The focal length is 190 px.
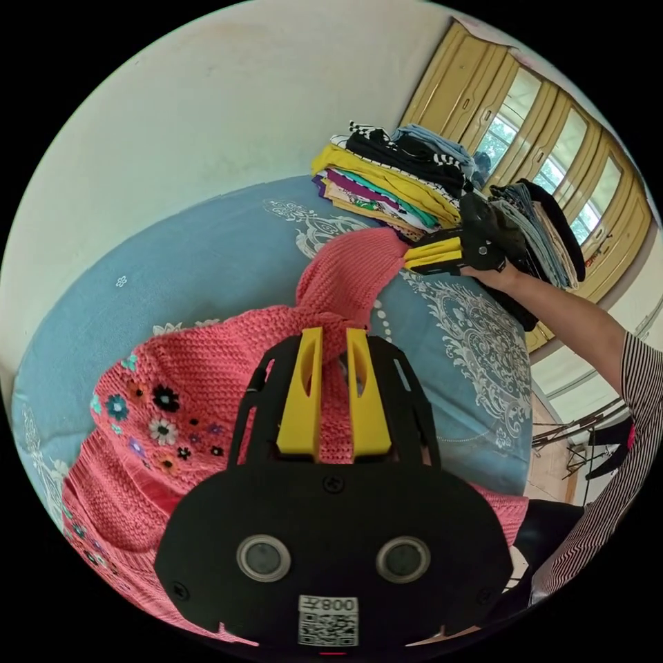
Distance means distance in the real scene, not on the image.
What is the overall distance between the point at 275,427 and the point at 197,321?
0.617 feet

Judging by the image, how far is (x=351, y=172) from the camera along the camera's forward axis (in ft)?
1.11

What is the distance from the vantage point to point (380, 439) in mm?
65

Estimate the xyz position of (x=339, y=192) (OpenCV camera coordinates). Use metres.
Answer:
(0.014, -0.344, 0.383)

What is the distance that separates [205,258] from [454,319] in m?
0.45

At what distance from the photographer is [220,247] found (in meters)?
0.25

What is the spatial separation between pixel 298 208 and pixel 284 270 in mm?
214

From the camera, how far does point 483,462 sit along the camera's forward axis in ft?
0.69

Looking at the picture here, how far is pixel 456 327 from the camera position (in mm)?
329

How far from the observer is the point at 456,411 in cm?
24.4

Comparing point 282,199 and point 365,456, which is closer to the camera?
point 365,456

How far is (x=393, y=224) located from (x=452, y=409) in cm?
41.3

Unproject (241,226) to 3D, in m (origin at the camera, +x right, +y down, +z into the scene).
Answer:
(-0.163, -0.199, 0.289)

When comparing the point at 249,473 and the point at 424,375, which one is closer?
the point at 249,473

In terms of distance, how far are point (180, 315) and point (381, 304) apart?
276 millimetres

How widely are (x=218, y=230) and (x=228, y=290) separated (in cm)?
14.6

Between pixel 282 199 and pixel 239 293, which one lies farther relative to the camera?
pixel 282 199

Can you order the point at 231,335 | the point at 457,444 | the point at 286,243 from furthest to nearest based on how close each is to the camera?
the point at 286,243 → the point at 457,444 → the point at 231,335

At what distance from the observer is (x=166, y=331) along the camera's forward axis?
17.0 cm

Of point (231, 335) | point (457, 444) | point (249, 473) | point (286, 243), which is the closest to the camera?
point (249, 473)

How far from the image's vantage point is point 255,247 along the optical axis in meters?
0.27

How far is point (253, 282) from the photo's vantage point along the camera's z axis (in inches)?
9.46

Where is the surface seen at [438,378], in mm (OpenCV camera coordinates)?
(156, 60, 261)
